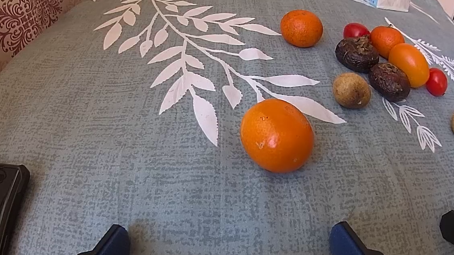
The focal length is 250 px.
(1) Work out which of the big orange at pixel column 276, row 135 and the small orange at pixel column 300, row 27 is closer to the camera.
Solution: The big orange.
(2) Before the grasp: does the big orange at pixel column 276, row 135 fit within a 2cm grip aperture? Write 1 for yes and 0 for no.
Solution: 0
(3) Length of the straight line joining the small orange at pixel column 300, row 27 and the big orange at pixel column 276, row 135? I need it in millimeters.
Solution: 135mm.
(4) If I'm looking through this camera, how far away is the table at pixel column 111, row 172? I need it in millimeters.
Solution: 130mm.
